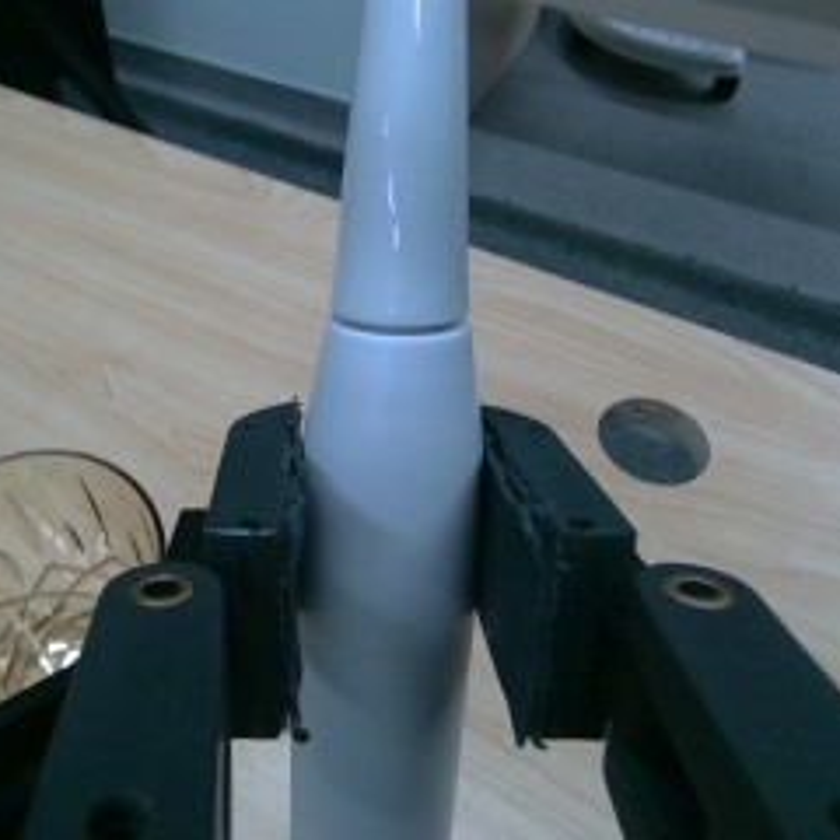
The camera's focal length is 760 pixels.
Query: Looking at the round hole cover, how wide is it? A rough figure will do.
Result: Approximately 2 inches
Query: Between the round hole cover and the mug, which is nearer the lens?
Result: The mug
